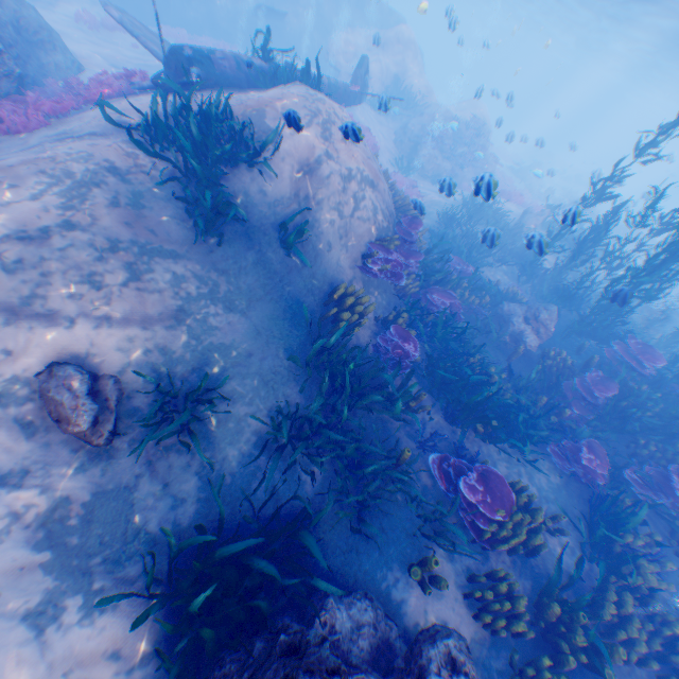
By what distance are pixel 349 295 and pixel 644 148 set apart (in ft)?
35.0

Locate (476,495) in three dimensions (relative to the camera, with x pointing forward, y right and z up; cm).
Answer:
(604, 245, -279)

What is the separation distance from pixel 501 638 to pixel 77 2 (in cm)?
3384

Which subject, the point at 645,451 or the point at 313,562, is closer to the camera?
the point at 313,562

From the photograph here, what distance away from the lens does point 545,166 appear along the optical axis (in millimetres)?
43094

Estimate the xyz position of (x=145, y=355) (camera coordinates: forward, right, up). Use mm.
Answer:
(5410, -3085, -262)

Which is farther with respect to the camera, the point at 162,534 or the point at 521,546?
the point at 521,546

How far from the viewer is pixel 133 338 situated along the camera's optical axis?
5.32 metres

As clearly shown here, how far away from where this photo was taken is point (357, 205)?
858 centimetres

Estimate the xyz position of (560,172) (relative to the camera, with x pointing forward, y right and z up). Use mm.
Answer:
(38719, 25228, 19057)

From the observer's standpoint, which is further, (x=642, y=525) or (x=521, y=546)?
(x=642, y=525)

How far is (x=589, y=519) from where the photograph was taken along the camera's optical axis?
279 inches

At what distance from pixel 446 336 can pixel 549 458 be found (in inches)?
154

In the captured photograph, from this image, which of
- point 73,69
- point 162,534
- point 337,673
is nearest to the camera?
point 337,673

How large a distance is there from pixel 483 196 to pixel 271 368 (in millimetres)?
5958

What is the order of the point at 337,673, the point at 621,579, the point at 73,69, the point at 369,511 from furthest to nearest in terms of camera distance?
the point at 73,69, the point at 621,579, the point at 369,511, the point at 337,673

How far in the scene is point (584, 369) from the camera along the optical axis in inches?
408

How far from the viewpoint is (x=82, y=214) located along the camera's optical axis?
5.55 m

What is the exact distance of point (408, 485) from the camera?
620cm

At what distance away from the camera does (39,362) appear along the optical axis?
4691mm

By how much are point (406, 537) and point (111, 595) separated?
4.22 m

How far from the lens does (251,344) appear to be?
6523mm

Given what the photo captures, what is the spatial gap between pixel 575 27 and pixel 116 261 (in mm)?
54404
